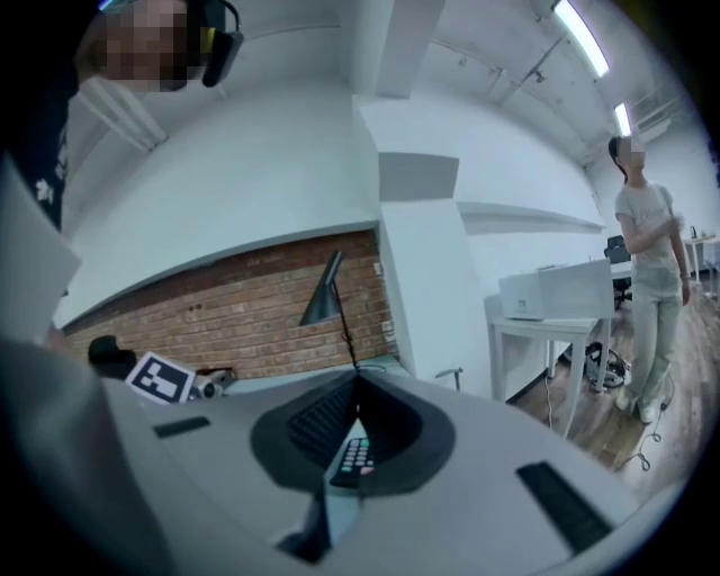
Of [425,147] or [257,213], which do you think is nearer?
[425,147]

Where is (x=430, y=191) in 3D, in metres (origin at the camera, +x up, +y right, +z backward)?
(0.454, 0.315, -0.693)

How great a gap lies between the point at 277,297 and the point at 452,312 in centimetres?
82.1

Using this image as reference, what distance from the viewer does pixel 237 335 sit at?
0.733m

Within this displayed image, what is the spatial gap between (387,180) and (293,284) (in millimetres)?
638

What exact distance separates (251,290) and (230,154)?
0.813m

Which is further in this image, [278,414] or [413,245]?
[413,245]

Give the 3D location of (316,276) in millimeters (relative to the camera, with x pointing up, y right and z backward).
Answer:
(63, -227, -812)

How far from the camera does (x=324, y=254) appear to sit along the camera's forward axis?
82.5cm

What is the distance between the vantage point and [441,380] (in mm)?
646

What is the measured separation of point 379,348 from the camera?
0.822 metres

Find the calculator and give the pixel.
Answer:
[357, 456]

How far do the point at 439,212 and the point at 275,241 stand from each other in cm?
77.7

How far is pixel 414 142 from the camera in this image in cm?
56.6

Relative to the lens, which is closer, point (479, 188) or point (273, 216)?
point (273, 216)

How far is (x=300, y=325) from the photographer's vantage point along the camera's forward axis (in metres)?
0.522

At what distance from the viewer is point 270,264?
0.785 meters

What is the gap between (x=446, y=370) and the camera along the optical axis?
62.8 centimetres
